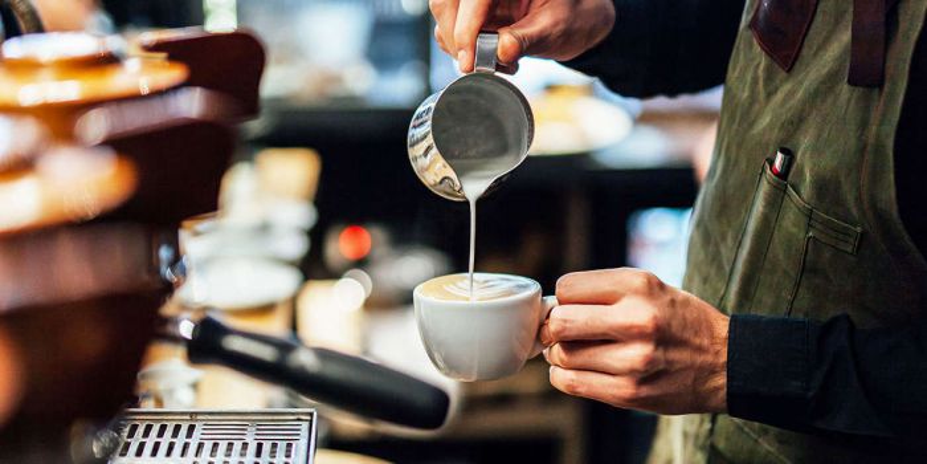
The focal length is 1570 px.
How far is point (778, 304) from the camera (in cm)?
111.9
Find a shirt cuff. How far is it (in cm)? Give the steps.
Position in the image: (767, 369)
Endpoints: (766, 317), (770, 423)
Size in pixels = sqrt((770 - 766)^2 + (423 - 317)^2) = 106 px
Actual size: about 6.8 cm
Distance from the camera = focal length * actual size / size in pixels = 1570 * 6.8 / 106 = 100.7 cm
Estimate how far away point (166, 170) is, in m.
0.723
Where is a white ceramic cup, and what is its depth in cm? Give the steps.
Position in the image: (482, 332)
Endpoints: (421, 338), (543, 322)
Size in pixels = sqrt((543 - 421)^2 + (338 - 322)^2) = 123 px
Actual size: about 7.8 cm
Distance from the camera = focal length * actual size / size in pixels = 1570 * 7.8 / 123 = 99.6 cm
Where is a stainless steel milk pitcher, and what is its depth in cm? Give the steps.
Position in the image: (470, 127)
Endpoints: (432, 190), (498, 36)
Size in pixels = sqrt((498 - 432)^2 + (190 - 36)^2) = 168 px
Actual size: about 11.3 cm
Distance from the camera = focal length * actual size / size in pixels = 1570 * 11.3 / 168 = 105.6 cm
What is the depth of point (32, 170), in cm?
70.6
